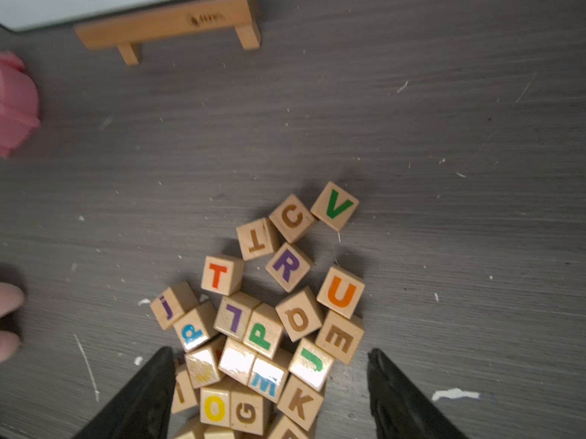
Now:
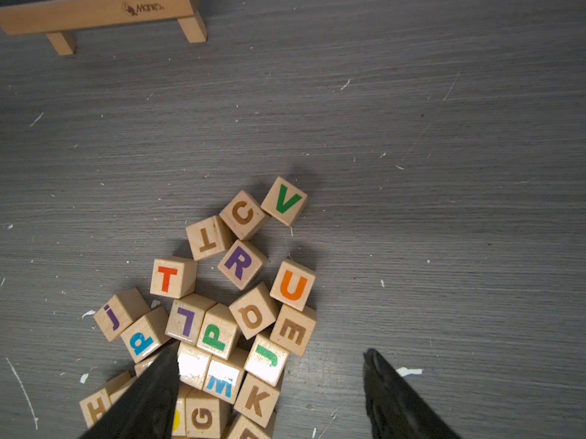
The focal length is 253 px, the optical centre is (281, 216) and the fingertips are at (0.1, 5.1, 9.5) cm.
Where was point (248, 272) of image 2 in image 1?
[296, 275]
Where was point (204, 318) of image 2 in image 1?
[251, 316]
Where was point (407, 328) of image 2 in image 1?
[463, 347]
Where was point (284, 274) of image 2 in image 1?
[332, 280]
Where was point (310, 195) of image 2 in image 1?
[362, 200]
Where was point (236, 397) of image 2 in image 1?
[280, 397]
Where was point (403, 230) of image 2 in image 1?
[463, 242]
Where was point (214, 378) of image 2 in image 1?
[258, 375]
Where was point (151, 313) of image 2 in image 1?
[200, 307]
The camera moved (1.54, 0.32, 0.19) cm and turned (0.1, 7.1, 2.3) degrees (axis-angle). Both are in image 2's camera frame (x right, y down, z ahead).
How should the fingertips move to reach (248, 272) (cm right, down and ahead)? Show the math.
In image 1: (296, 275)
Lens distortion: small
With the camera's turn undone = (296, 275) rotated by (-0.1, -7.1, -2.3) degrees = (267, 275)
Parallax in x = 267 - 248 = 19 px
Pixels from centre = 267 - 281 = -14 px
Depth = (focal length * move right - pixels from centre * move ahead) / parallax = (253 * 1.54 - (-14) * 0.19) / 19 = (389.62 - (-2.66)) / 19 = 392.28 / 19 = 20.6 cm
Right of the camera: about -2.7 cm
Down from the camera: about 4.3 cm
Offset = (right, down, depth) - fingertips = (-2.7, 4.3, 20.6) - (0.1, 5.1, 9.5) = (-2.8, -0.8, 11.1) cm
If I closed now, would that point be between the fingertips? no
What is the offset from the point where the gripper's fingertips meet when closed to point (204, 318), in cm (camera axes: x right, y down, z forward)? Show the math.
In image 1: (251, 316)
Lens distortion: small
With the camera's turn undone = (251, 316) rotated by (-0.1, -7.1, -2.3) degrees = (223, 320)
Parallax in x = 223 - 204 = 19 px
Pixels from centre = 223 - 281 = -58 px
Depth = (focal length * move right - pixels from centre * move ahead) / parallax = (253 * 1.54 - (-58) * 0.19) / 19 = (389.62 - (-11.02)) / 19 = 400.64 / 19 = 21.1 cm
Right of the camera: about -6.4 cm
Down from the camera: about 8.0 cm
Offset = (right, down, depth) - fingertips = (-6.4, 8.0, 21.1) - (0.1, 5.1, 9.5) = (-6.5, 2.9, 11.6) cm
If I closed now, would that point be between the fingertips? no
